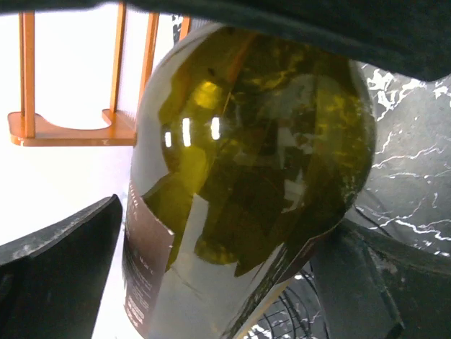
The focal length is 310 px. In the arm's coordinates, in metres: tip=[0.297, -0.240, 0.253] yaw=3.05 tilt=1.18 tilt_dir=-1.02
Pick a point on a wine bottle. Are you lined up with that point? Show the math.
Wine bottle: at (254, 149)
Spot straight below the gripper: (422, 182)
Offset right in the picture ≈ 0.069 m (as if seen from straight overhead; perspective puts the point's pixel left of the landing spot)
Offset up in the picture ≈ 0.025 m
Picture right, in the arm's axes = (cos(yaw), sin(yaw)) = (cos(3.05), sin(3.05)) = (-0.996, 0.091)
Picture up, in the arm's axes = (-sin(yaw), cos(yaw)) = (-0.091, -0.996)
Move = offset right · picture right + offset up · picture up = 0.069 · (-0.996, 0.091) + 0.025 · (-0.091, -0.996) = (-0.071, -0.019) m
New position = tip + move = (0.297, -0.240) + (-0.071, -0.019) = (0.226, -0.259) m
Distance to move = √((-0.071)² + (-0.019)²) = 0.073 m
Lined up (within 0.02 m)? 0.073 ≥ 0.02, so no
